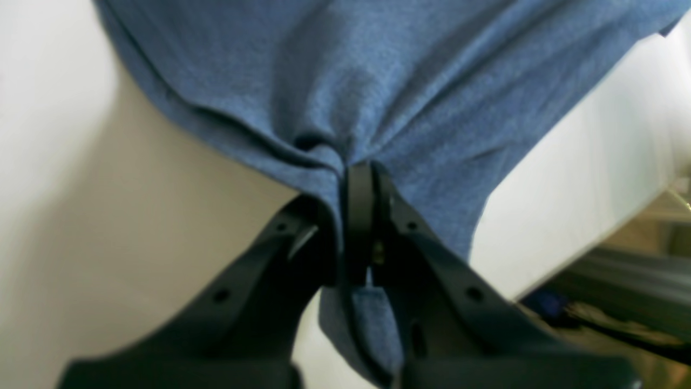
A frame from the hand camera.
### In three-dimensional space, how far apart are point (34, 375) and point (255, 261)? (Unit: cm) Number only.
28

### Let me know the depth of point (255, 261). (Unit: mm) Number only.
73

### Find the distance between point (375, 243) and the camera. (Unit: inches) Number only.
4

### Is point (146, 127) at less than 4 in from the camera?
no

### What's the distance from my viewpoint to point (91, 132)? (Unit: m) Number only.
0.23

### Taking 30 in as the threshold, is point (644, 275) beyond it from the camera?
no

